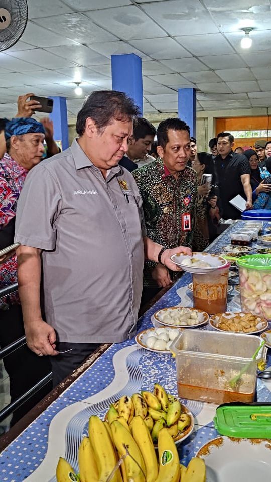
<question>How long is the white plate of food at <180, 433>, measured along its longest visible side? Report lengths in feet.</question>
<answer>0.7 ft</answer>
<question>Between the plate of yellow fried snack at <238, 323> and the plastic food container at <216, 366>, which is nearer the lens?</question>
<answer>the plastic food container</answer>
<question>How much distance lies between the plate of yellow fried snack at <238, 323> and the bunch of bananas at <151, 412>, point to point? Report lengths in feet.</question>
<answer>2.1 ft</answer>
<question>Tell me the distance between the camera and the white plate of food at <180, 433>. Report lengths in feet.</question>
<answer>5.4 ft</answer>
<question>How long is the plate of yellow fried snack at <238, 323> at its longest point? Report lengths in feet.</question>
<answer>0.7 ft</answer>
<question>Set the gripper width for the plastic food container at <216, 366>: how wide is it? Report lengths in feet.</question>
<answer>0.7 ft</answer>
